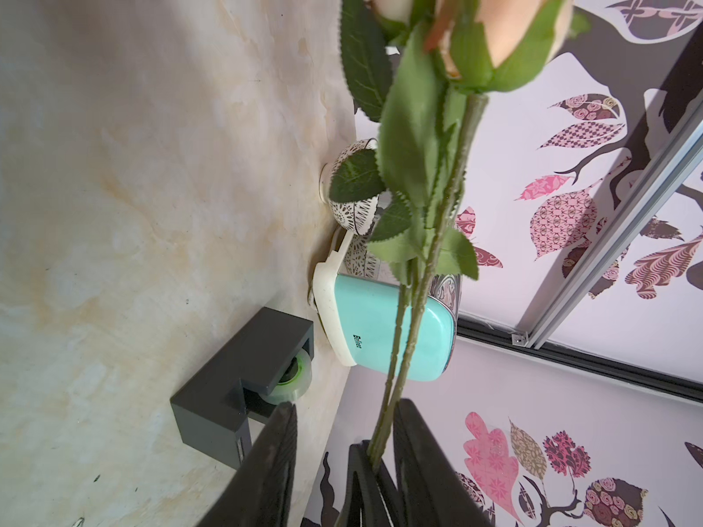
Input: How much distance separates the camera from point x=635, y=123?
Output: The camera depth at point x=635, y=123 is 39.6 cm.
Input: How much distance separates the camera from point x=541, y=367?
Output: The camera depth at point x=541, y=367 is 77.7 cm.
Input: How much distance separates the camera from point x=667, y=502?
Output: The camera depth at point x=667, y=502 is 61.2 cm.
